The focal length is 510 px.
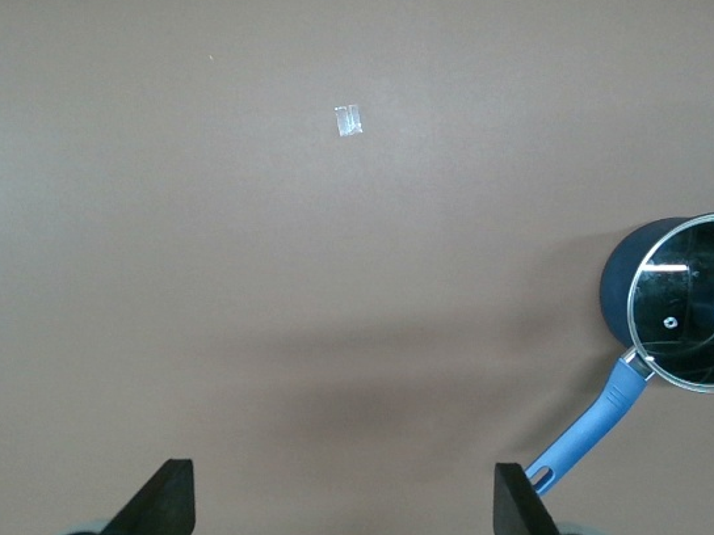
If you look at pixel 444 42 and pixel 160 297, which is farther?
pixel 160 297

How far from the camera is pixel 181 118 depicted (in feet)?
1.827

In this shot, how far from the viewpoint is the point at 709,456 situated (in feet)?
1.821

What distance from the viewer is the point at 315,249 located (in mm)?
562

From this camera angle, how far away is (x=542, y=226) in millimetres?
542

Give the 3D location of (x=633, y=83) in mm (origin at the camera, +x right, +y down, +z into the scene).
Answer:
(289, -193, 521)

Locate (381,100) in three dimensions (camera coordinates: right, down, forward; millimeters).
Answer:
(26, -177, 541)

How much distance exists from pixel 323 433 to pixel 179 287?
23.2 centimetres

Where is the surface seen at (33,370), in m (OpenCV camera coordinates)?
(-0.375, 0.120, 0.599)

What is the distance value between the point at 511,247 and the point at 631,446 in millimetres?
270

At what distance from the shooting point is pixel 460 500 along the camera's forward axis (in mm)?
580

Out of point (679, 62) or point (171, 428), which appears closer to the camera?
point (679, 62)

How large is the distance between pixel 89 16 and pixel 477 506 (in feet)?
2.265

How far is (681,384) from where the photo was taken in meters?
0.460

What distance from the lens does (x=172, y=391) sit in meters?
0.590

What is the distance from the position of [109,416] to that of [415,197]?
0.434 metres

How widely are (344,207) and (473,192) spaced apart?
5.49 inches

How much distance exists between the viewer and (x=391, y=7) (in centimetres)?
53.0

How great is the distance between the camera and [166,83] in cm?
55.4

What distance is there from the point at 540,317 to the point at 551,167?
0.164 metres

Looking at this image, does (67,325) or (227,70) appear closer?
(227,70)
